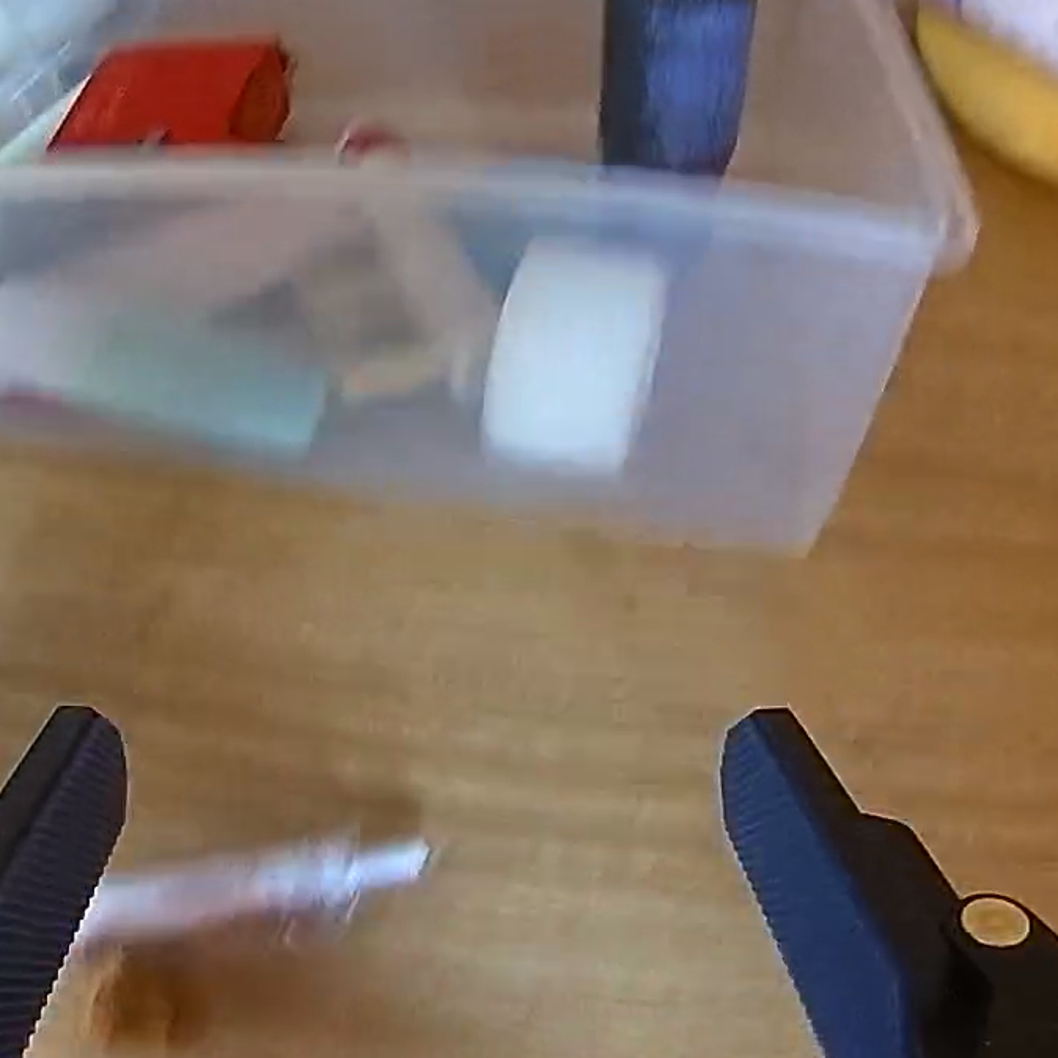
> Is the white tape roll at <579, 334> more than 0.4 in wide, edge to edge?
Yes.
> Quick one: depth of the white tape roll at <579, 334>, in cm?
13.8
